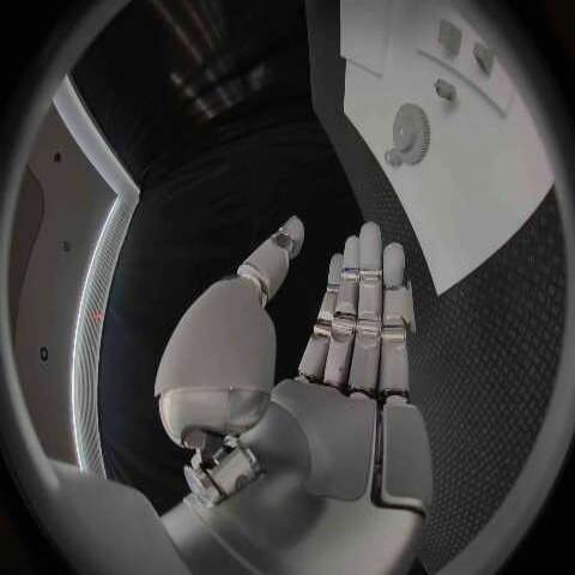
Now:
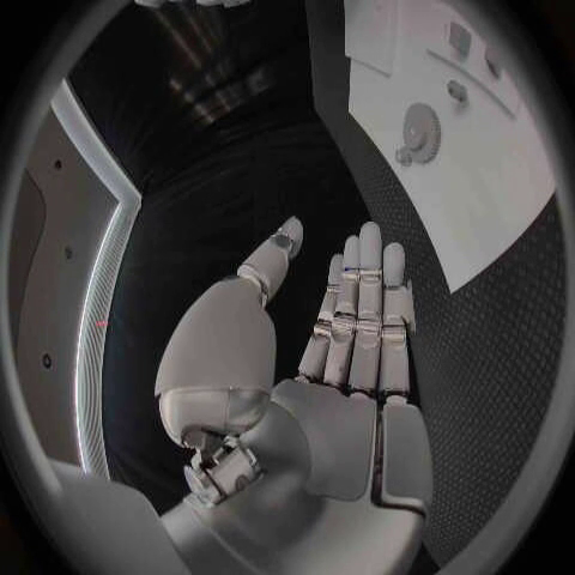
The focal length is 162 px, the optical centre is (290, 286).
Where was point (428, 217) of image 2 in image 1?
[416, 218]
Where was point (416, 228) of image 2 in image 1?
[405, 229]
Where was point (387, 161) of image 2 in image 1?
[378, 161]
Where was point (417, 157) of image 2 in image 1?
[406, 158]
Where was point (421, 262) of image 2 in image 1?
[409, 263]
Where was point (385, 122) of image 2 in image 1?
[376, 123]
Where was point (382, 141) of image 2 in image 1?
[374, 142]
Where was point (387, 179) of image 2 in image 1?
[378, 179]
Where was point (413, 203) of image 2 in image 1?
[403, 204]
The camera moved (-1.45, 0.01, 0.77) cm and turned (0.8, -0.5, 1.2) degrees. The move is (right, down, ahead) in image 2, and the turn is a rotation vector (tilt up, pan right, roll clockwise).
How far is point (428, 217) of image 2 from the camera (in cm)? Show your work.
In image 1: (416, 218)
Lens distortion: too large to triangulate
Depth: about 15.4 cm
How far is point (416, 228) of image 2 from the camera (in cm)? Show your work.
In image 1: (405, 229)
Lens distortion: too large to triangulate
Depth: about 18.5 cm
